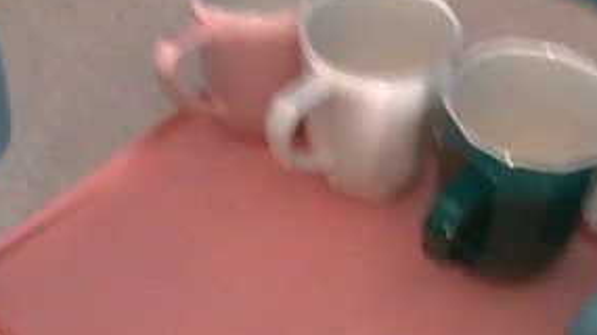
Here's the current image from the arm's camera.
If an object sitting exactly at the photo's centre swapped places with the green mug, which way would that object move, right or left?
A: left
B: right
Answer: B
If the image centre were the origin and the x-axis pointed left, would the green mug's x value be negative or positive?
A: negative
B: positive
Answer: A
